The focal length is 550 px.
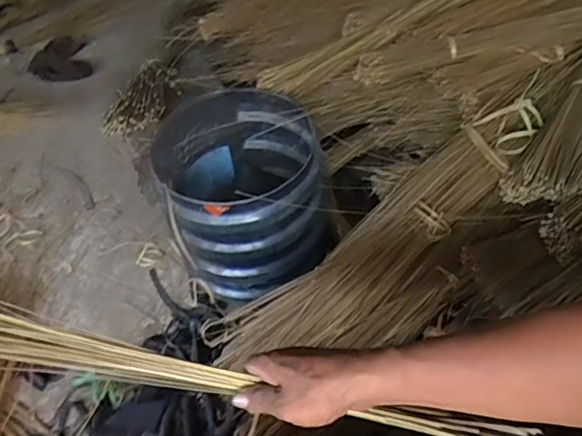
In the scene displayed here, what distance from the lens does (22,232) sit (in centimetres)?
112.1

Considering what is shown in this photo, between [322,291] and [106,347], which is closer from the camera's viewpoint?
[106,347]

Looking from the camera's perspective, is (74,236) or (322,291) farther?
(74,236)

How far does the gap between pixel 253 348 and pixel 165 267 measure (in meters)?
0.302

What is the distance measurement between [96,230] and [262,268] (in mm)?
423

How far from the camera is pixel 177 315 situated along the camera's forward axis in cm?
96.5

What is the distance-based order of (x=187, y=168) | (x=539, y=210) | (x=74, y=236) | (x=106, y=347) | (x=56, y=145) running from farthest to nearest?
(x=56, y=145), (x=74, y=236), (x=187, y=168), (x=539, y=210), (x=106, y=347)

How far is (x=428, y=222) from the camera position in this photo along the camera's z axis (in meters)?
0.789

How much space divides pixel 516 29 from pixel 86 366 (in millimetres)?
768

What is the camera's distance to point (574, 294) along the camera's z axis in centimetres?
66.6

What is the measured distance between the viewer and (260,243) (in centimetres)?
82.0

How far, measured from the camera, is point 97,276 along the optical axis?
103.4 cm

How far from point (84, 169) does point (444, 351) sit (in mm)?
1000

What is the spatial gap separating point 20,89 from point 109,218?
0.544m

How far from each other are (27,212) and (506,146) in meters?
0.941

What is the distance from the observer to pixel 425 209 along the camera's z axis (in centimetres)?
79.3

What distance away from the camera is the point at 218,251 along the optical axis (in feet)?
2.707

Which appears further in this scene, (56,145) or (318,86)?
(56,145)

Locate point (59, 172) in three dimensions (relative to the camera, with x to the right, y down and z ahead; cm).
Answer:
(-50.7, -10.0, 120.4)

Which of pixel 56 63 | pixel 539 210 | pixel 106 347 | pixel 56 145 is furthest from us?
pixel 56 63

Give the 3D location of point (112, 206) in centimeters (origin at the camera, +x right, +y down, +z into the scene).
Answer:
(-37.0, -2.5, 113.7)

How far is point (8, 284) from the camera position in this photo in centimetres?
103.6

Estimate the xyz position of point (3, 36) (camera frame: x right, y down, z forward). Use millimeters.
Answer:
(-816, -516, 1560)
